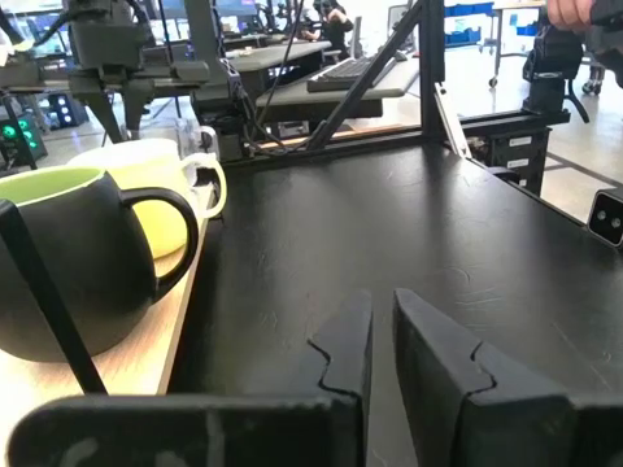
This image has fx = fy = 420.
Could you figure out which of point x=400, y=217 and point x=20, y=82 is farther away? point x=400, y=217
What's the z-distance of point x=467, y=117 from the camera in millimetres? 821 mm
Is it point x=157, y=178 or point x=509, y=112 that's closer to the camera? point x=157, y=178
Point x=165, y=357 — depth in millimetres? 282 mm
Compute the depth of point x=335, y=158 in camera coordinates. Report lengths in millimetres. 760 mm
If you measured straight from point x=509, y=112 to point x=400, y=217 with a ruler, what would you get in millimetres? 486 mm
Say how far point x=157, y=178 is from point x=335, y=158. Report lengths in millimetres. 439 mm
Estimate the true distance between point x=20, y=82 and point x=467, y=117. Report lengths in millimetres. 723 mm
